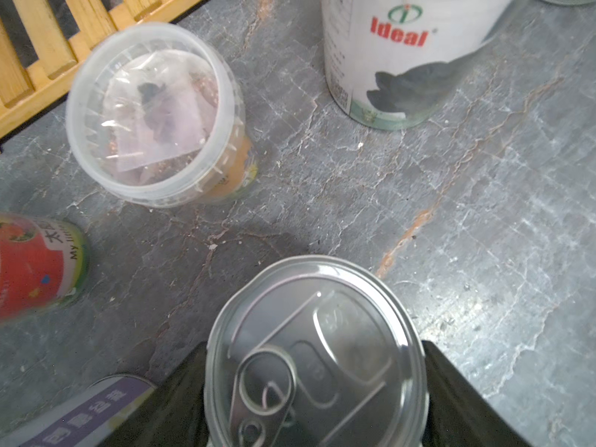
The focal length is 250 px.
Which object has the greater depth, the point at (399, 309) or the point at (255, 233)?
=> point at (255, 233)
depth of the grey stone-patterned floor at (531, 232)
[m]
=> 0.136
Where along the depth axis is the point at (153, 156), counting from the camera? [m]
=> 0.103
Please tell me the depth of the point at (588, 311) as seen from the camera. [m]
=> 0.129
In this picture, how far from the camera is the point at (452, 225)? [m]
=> 0.142
